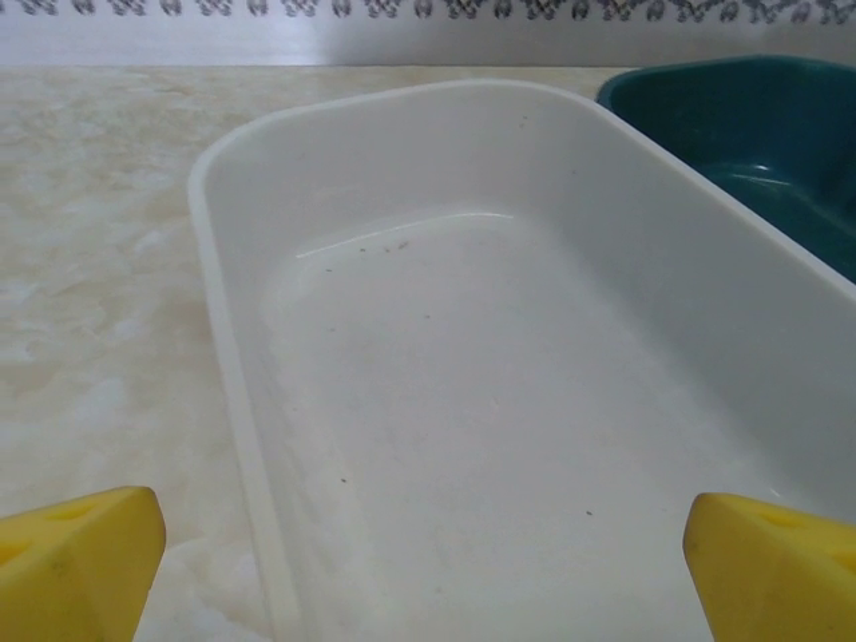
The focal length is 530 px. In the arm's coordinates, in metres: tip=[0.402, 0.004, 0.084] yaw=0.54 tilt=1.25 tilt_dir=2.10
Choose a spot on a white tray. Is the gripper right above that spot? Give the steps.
White tray: pixel (506, 335)
Going straight down, the gripper lands at: (409, 629)
Gap right in the image ≈ 0.037 m
Gap up in the image ≈ 0.106 m
Image right, in the arm's axes = (cos(yaw), sin(yaw)) = (cos(0.54), sin(0.54)) = (0.858, 0.514)
Image up, in the arm's axes = (-sin(yaw), cos(yaw)) = (-0.514, 0.858)
Move = gap right · image right + gap up · image up = 0.037 · (0.858, 0.514) + 0.106 · (-0.514, 0.858) = (-0.023, 0.110) m
Goal = tip + move = (0.402, 0.004) + (-0.023, 0.110) = (0.379, 0.114) m
Length of the move = √((-0.023)² + 0.110²) = 0.112 m
Lined up (within 0.02 m)? 0.112 ≥ 0.02, so no
